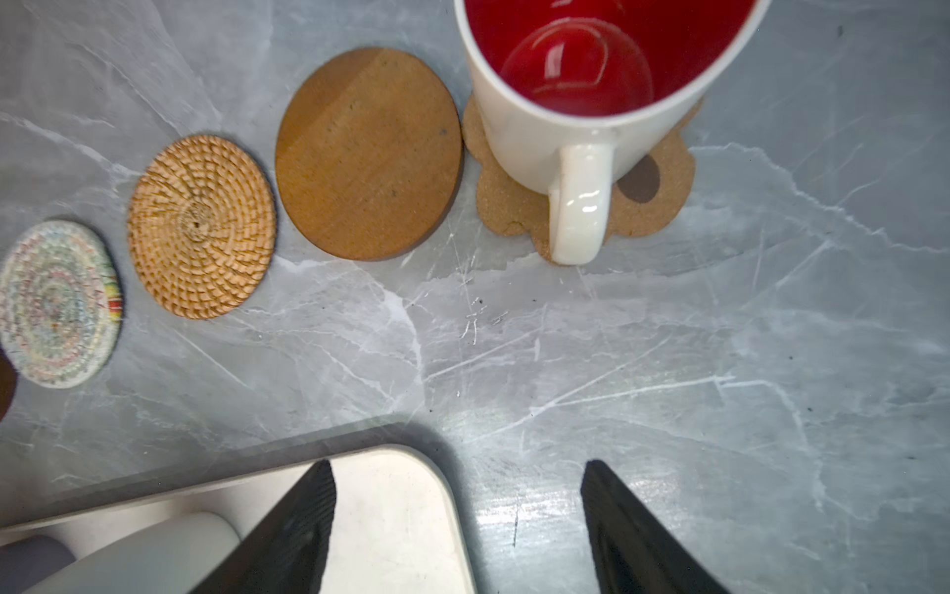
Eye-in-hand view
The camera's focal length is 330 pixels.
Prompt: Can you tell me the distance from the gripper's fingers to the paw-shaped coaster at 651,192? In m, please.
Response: The paw-shaped coaster at 651,192 is located 0.148 m from the end effector's fingertips.

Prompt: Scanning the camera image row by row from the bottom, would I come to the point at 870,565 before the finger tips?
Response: Yes.

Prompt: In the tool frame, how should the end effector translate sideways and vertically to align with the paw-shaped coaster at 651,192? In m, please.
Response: To line the gripper up with the paw-shaped coaster at 651,192 in its own frame, it should move 0.093 m to the right and 0.053 m up.

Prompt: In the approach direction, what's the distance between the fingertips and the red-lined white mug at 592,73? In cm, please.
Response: In the pointing direction, the distance still to close between the jaws and the red-lined white mug at 592,73 is 12.7 cm.

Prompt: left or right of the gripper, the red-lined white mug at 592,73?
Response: To line up with the red-lined white mug at 592,73, the gripper must shift right.

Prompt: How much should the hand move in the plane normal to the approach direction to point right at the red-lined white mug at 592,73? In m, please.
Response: In the gripper's frame, pointing the fingers straight at the red-lined white mug at 592,73 calls for a shift of 0.065 m to the right and 0.102 m up.

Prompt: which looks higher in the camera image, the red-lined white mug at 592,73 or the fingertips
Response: The red-lined white mug at 592,73 is higher in the camera image.

